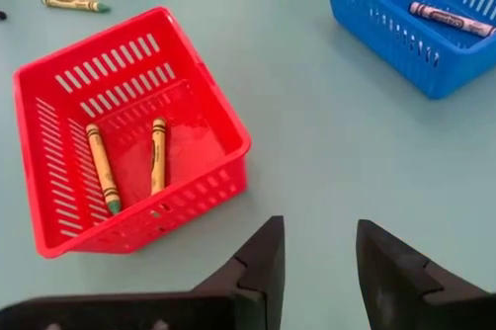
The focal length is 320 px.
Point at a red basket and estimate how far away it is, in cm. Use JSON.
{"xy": [41, 89], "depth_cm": 22.2}
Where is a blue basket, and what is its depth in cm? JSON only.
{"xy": [422, 44], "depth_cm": 20.8}
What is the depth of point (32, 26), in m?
0.35
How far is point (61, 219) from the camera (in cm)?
17.3
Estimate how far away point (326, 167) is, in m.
0.22
